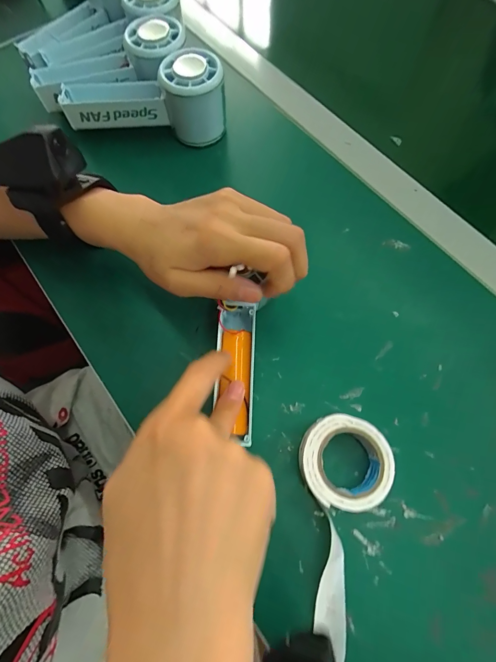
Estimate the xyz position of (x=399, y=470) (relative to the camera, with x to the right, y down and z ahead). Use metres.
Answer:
(0.107, 0.098, 0.228)

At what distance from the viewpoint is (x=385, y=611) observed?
200 mm

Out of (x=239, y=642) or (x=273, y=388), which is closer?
(x=239, y=642)

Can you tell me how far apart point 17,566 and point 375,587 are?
0.671 ft

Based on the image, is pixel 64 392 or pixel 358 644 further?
pixel 64 392

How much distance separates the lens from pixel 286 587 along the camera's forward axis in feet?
0.66

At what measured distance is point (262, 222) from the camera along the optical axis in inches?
7.53

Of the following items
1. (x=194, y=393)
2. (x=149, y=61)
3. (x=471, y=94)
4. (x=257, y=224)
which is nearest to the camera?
(x=194, y=393)

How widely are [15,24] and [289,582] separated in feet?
2.22

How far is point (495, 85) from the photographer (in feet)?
2.13

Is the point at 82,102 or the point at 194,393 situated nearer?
the point at 194,393

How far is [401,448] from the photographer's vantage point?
23.2 centimetres

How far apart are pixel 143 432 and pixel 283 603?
5.78 inches

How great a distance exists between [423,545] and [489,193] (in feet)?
4.04

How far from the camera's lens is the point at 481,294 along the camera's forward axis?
0.27m

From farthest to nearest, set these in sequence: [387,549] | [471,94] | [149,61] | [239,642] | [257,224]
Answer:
[471,94] → [149,61] → [387,549] → [257,224] → [239,642]

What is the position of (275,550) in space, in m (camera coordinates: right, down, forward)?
(0.018, 0.144, 0.213)

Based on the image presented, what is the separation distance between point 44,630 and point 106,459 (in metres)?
0.21

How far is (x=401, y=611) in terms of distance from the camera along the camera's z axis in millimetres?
200

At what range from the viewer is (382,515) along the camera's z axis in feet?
0.72

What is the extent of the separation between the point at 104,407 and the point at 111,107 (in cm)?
31.4

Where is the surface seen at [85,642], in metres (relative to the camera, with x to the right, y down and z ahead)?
(-0.150, 0.288, 0.300)

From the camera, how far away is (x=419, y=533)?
0.21 metres
